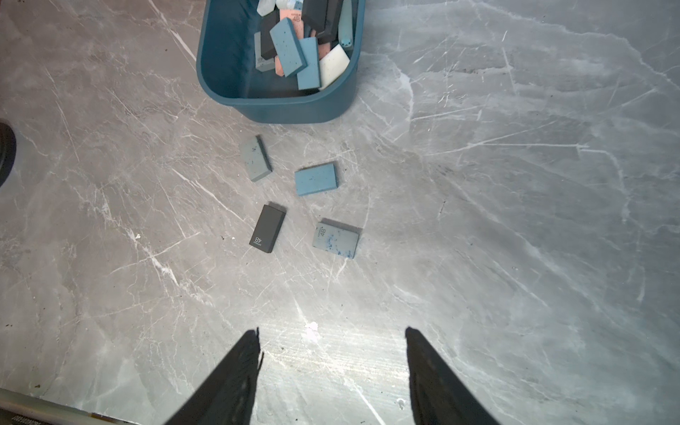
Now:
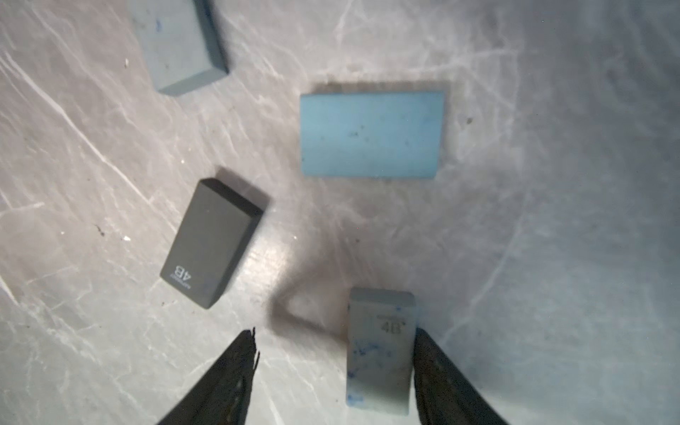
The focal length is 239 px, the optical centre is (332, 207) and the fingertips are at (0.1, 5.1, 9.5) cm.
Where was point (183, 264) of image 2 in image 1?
[258, 236]
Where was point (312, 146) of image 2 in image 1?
[299, 185]
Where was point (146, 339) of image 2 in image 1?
[238, 285]
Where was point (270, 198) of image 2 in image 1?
[287, 208]
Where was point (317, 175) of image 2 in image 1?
[302, 195]
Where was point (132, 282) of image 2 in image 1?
[234, 257]
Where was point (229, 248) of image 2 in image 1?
[275, 225]
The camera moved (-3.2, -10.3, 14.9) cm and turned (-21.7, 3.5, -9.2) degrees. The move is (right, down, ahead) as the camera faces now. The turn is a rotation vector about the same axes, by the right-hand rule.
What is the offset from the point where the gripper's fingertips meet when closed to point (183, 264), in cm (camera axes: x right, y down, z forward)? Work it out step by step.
In image 1: (258, 236)
Lens distortion: small
Corrected for the turn = (258, 236) rotated by (21.7, -3.5, 9.2) degrees = (242, 129)
Parallax in y = 129 - 264 = -135 px
Pixels from centre = 129 - 207 = -78 px
Depth = (focal length × move down - pixels from centre × move ahead) / parallax = (239 × (-10.3) - (-78) × 14.9) / (-135) = (-2461.7 - (-1162.2)) / (-135) = -1299.5 / (-135) = 9.6 cm
Right of the camera = (x - centre x) × depth / focal length = (183 - 332) × 9.6 / 239 = -6.0 cm
Down from the camera = (y - centre y) × depth / focal length = (264 - 207) × 9.6 / 239 = 2.3 cm
Offset = (right, down, depth) - fingertips = (-6.0, 2.3, 9.6) - (0.1, 5.1, 9.5) = (-6.1, -2.8, 0.1) cm
Between the fingers? no
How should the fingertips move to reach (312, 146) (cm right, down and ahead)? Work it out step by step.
In image 1: (299, 185)
Lens distortion: small
Corrected for the turn = (299, 185) rotated by (21.7, -3.5, 9.2) degrees = (291, 78)
Parallax in y = 78 - 146 = -68 px
Pixels from centre = 78 - 207 = -129 px
Depth = (focal length × move down - pixels from centre × move ahead) / parallax = (239 × (-10.3) - (-129) × 14.9) / (-68) = (-2461.7 - (-1922.1)) / (-68) = -539.6 / (-68) = 7.9 cm
Right of the camera = (x - centre x) × depth / focal length = (312 - 332) × 7.9 / 239 = -0.7 cm
Down from the camera = (y - centre y) × depth / focal length = (146 - 207) × 7.9 / 239 = -2.0 cm
Offset = (right, down, depth) - fingertips = (-0.7, -2.0, 7.9) - (0.1, 5.1, 9.5) = (-0.8, -7.1, -1.6) cm
Between the fingers? no
